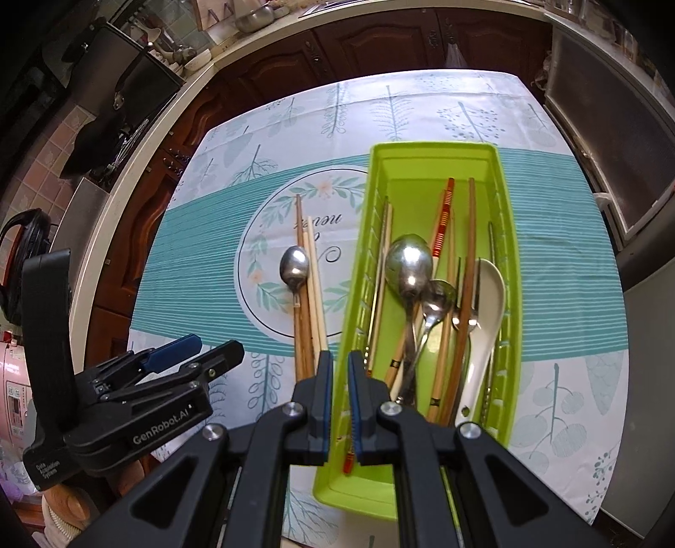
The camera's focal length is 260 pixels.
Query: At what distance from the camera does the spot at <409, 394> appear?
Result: The spot at <409, 394> sits about 171 millimeters away.
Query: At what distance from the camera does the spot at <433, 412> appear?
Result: The spot at <433, 412> sits about 161 millimeters away.
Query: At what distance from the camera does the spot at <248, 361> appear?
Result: The spot at <248, 361> sits about 239 millimeters away.
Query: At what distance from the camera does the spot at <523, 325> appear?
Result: The spot at <523, 325> sits about 168 millimeters away.
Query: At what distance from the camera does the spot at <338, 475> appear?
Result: The spot at <338, 475> sits about 157 millimeters away.
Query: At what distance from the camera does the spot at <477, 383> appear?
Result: The spot at <477, 383> sits about 153 millimeters away.
